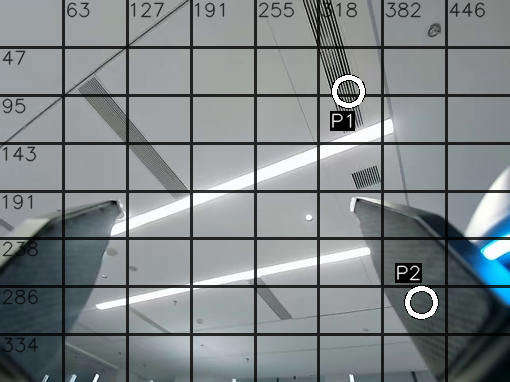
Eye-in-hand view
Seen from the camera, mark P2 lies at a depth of 0.061 meters.
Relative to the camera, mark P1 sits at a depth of 0.970 meters.
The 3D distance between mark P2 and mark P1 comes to 1.076 meters.
